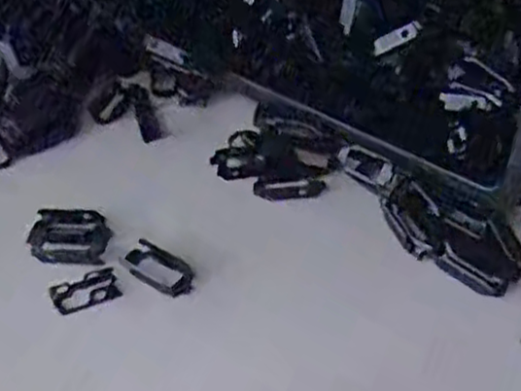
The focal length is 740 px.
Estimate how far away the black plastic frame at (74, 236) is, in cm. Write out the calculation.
Edges: (28, 233), (112, 235)
Real size ≈ 5.6 cm
Size in the image = √((112 - 28)² + (235 - 233)²) = 84 px
Distance = focal length × real size / size in the image = 740 × 5.6 / 84 = 49.3 cm
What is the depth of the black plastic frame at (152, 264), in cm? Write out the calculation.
Edges: (128, 252), (191, 289)
Real size ≈ 4.7 cm
Size in the image = √((191 - 128)² + (289 - 252)²) = 73 px
Distance = focal length × real size / size in the image = 740 × 4.7 / 73 = 47.6 cm
